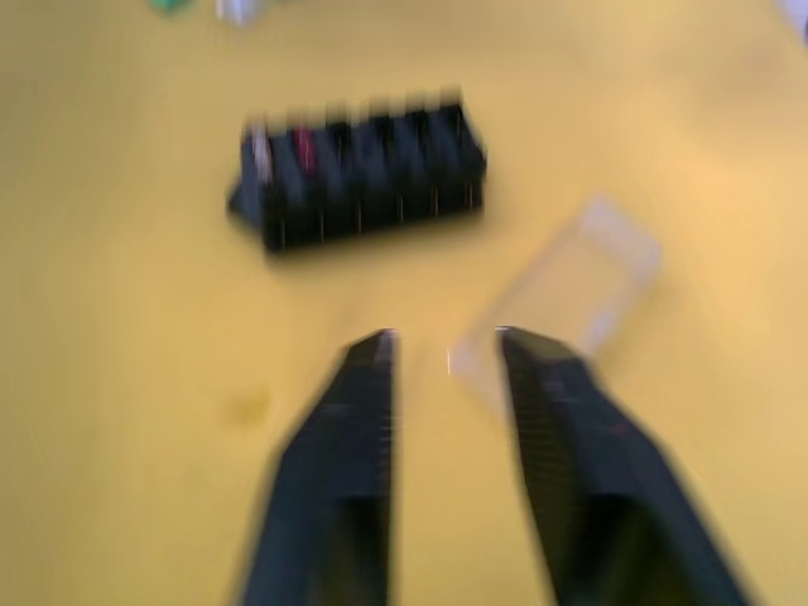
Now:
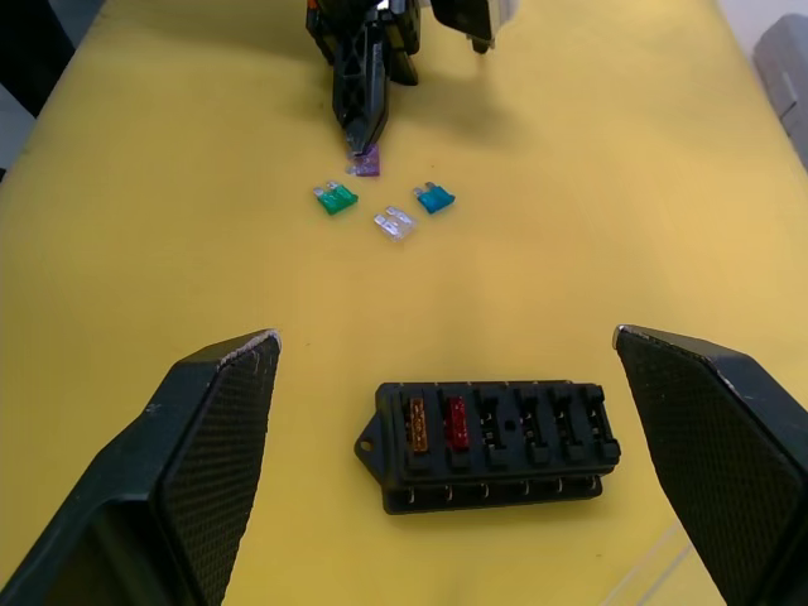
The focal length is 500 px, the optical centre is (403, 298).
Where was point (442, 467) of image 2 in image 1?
[300, 195]
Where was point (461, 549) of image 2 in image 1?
[346, 279]
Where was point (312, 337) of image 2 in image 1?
[170, 125]
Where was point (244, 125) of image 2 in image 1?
out of view
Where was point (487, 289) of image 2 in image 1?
[352, 55]
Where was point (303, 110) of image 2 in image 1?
out of view
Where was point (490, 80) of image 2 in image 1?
out of view
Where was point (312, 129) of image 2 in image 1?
out of view
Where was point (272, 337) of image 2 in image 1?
on the gripper
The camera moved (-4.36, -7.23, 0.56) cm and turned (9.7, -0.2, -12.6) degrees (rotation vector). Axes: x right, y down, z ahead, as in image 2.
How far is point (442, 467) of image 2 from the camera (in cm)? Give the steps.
In image 1: (300, 195)
Lens distortion: small
Corrected for the turn = (300, 195) rotated by (-9.7, 0.2, 12.6) degrees = (319, 261)
Parallax in y = 261 - 467 = -206 px
Pixels from centre = 261 - 298 = -37 px
Depth = (focal length * move down - pixels from centre * move ahead) / parallax = (500 * (-7.23) - (-37) * 0.56) / (-206) = (-3615 - (-20.72)) / (-206) = -3594.28 / (-206) = 17.4 cm
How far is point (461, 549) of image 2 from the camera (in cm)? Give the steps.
In image 1: (346, 279)
Lens distortion: small
Corrected for the turn = (346, 279) rotated by (-9.7, 0.2, 12.6) degrees = (344, 351)
Parallax in y = 351 - 549 = -198 px
Pixels from centre = 351 - 298 = 53 px
Depth = (focal length * move down - pixels from centre * move ahead) / parallax = (500 * (-7.23) - 53 * 0.56) / (-198) = (-3615 - 29.68) / (-198) = -3644.68 / (-198) = 18.4 cm
